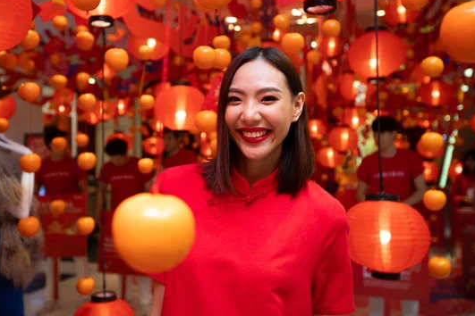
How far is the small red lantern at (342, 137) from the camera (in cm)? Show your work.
Endpoints: (327, 139), (357, 139)
True size ≈ 21.5 cm
Size in pixels = 357 - 327 = 30 px
Focal length ≈ 520 px
Distance from the camera = focal length * true size / size in pixels = 520 * 21.5 / 30 = 372.7 cm
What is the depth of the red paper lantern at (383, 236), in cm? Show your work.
Endpoints: (348, 236), (430, 236)
True size ≈ 26.7 cm
Size in pixels = 430 - 348 = 82 px
Distance from the camera = focal length * true size / size in pixels = 520 * 26.7 / 82 = 169.3 cm
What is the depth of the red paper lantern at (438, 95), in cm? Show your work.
Endpoints: (419, 93), (452, 93)
True size ≈ 22.8 cm
Size in pixels = 452 - 419 = 33 px
Distance from the camera = focal length * true size / size in pixels = 520 * 22.8 / 33 = 359.3 cm
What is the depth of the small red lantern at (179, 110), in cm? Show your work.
Endpoints: (154, 103), (202, 103)
True size ≈ 21.4 cm
Size in pixels = 202 - 154 = 48 px
Distance from the camera = focal length * true size / size in pixels = 520 * 21.4 / 48 = 231.8 cm
